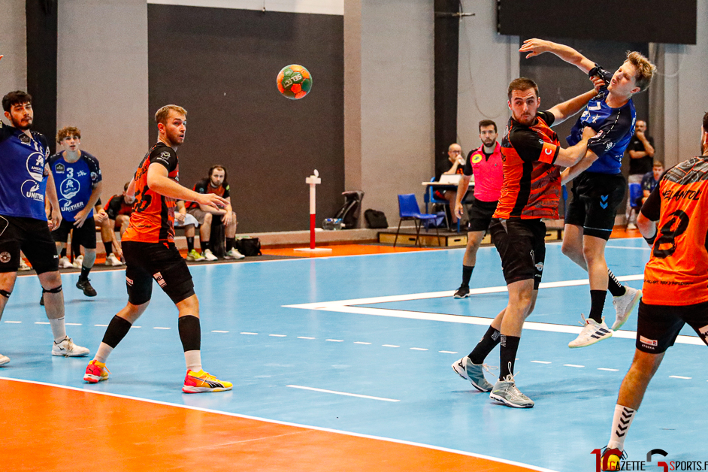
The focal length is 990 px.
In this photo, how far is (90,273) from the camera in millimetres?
13791

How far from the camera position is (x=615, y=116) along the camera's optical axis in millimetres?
7213

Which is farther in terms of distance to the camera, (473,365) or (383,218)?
(383,218)

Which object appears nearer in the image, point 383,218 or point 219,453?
point 219,453

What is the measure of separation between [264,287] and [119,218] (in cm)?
404

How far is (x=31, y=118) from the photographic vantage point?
7610mm

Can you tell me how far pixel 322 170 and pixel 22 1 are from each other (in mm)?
6869

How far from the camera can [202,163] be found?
1884cm

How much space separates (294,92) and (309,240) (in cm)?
601

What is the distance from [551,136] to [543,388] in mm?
1677

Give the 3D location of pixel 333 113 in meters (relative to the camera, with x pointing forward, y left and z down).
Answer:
(20.54, 0.43, -2.54)

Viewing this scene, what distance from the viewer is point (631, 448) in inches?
196

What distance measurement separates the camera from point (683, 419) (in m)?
5.61

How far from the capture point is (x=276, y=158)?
65.2 feet

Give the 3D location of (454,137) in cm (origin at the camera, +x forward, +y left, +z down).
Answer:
(2091, -213, -209)

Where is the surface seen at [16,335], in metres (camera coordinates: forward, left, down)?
(8.76, 3.00, 0.89)

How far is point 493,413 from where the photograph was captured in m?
5.83

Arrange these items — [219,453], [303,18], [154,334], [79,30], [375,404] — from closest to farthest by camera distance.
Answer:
[219,453] → [375,404] → [154,334] → [79,30] → [303,18]

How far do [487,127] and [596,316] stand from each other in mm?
4147

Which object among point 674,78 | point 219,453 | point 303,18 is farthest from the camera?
point 674,78

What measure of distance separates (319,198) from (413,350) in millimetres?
12698

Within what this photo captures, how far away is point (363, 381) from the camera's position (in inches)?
267
